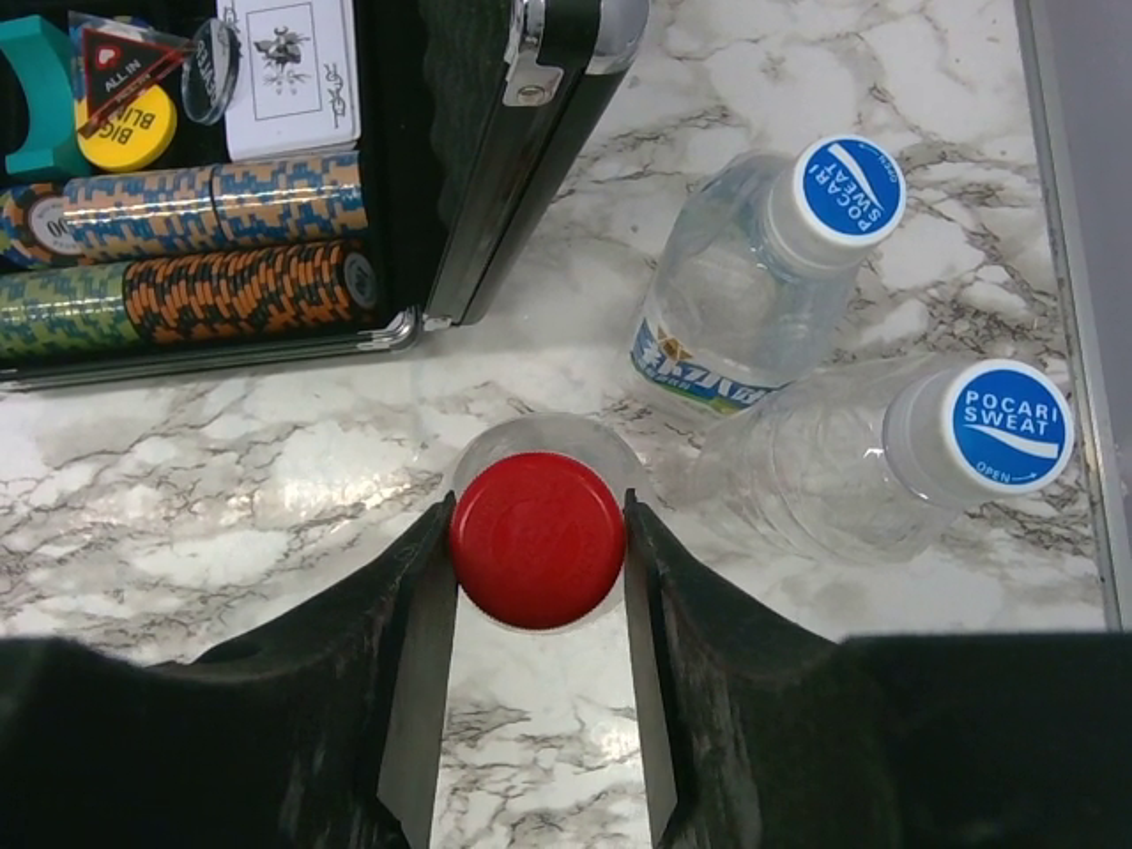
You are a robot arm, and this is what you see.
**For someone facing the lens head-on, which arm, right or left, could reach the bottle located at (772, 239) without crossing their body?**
left

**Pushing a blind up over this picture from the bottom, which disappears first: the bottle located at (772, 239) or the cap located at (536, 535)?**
the cap

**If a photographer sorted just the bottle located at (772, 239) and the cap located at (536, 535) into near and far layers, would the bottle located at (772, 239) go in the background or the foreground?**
the background

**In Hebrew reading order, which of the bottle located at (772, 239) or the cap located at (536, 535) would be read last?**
the cap

